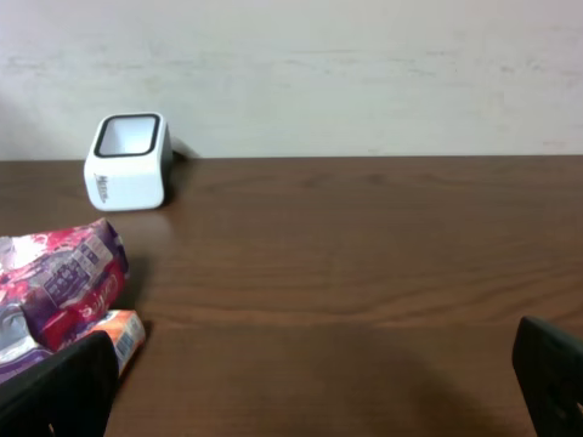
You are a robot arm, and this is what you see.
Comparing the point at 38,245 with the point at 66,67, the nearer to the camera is the point at 38,245.
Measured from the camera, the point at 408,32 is 20.6 in away.
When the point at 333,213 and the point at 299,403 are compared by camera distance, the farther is the point at 333,213.
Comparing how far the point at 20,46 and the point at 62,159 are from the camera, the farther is the point at 62,159.
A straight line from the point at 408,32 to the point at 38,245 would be 19.5 in long.
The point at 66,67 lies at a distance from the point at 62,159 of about 5.8 in.
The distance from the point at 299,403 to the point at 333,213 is 9.9 in.
